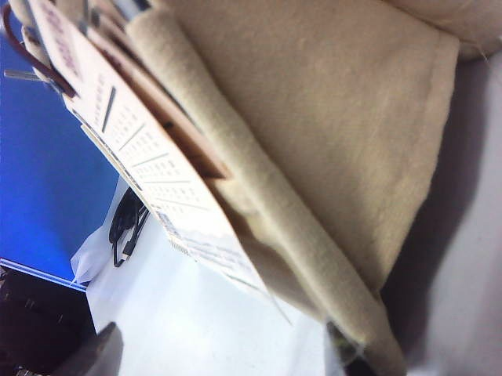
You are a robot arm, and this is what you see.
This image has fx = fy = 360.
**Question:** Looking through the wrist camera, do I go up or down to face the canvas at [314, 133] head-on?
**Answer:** Up

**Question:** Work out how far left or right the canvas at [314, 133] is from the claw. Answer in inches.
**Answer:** Right by 1 inch

